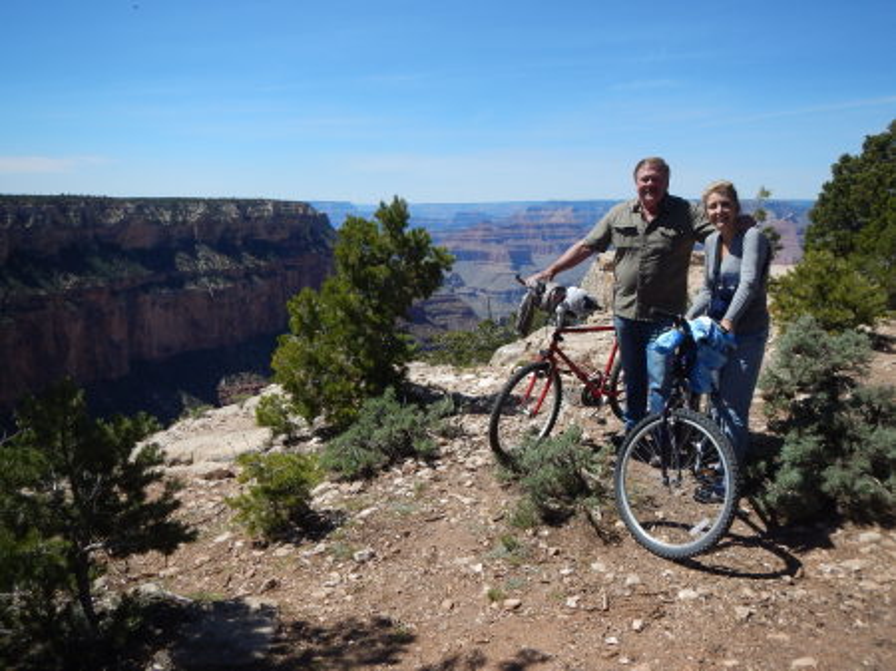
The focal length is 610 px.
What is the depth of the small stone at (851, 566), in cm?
404.7
